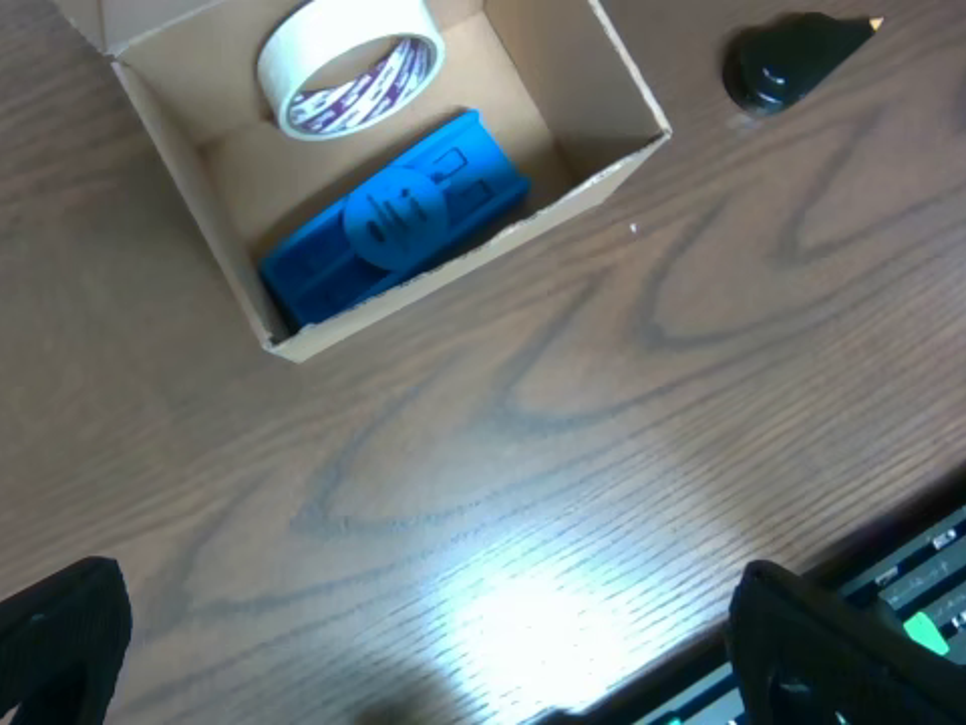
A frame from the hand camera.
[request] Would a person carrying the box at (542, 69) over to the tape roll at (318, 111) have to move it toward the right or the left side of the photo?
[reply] left
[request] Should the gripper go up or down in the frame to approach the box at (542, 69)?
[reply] up
